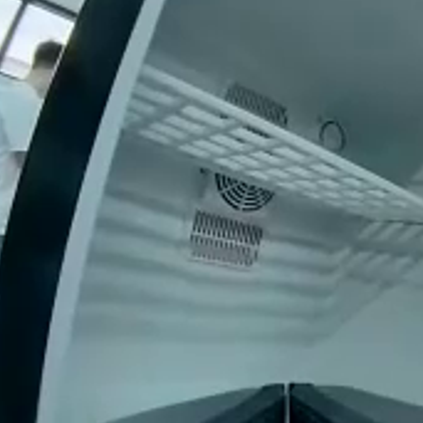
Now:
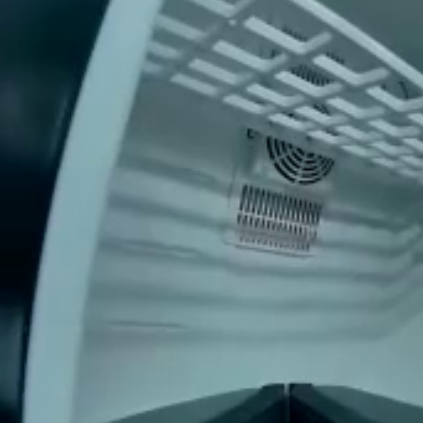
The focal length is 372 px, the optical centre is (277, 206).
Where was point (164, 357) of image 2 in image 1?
[130, 347]
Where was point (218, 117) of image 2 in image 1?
[175, 159]
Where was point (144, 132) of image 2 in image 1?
[118, 170]
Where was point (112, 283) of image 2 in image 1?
[92, 289]
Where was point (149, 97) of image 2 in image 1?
[123, 145]
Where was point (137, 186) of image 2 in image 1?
[111, 210]
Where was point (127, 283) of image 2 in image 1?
[104, 289]
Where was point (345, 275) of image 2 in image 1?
[284, 288]
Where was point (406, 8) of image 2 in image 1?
[334, 71]
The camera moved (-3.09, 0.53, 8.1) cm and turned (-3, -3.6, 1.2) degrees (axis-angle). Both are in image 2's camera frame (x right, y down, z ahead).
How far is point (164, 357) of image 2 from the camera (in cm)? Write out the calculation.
Match in image 1: (130, 347)
Lens distortion: too large to triangulate
Depth by eye: about 27.3 cm
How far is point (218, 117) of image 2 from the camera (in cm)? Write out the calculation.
Match in image 1: (175, 159)
Lens distortion: small
Corrected for the turn = (175, 159) rotated by (3, 3.6, -1.2) degrees = (198, 142)
Disparity in y = 142 - 117 = 25 px
Pixels from centre = 142 - 206 = -64 px
Depth = (focal length * move down - pixels from centre * move ahead) / disparity = (372 * 0.53 - (-64) * 8.1) / 25 = (197.16 - (-518.4)) / 25 = 715.56 / 25 = 28.6 cm
